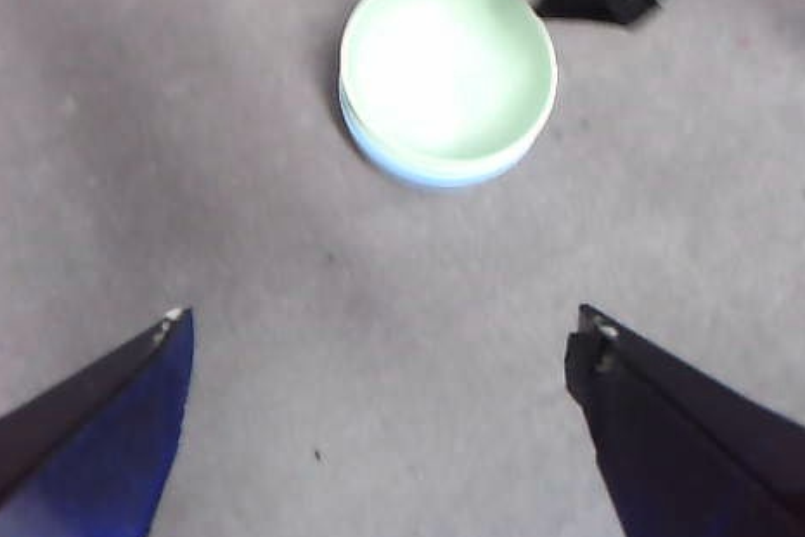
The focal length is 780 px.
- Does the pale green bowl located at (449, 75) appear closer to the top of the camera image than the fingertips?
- Yes.
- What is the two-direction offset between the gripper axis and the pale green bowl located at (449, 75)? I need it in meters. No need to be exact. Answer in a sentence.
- The sideways and vertical offset from the gripper's axis to the pale green bowl located at (449, 75) is 0.05 meters right and 0.06 meters down.
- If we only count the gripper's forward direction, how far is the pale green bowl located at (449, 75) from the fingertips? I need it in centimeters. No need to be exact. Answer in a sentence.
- Moving straight along its axis, the tool tip reaches the level of the pale green bowl located at (449, 75) after 44 centimeters.
